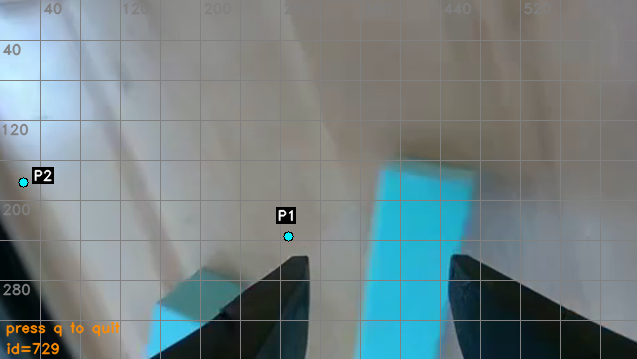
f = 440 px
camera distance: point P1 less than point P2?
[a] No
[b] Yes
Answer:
b
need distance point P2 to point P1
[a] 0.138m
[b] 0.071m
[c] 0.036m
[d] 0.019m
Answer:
a
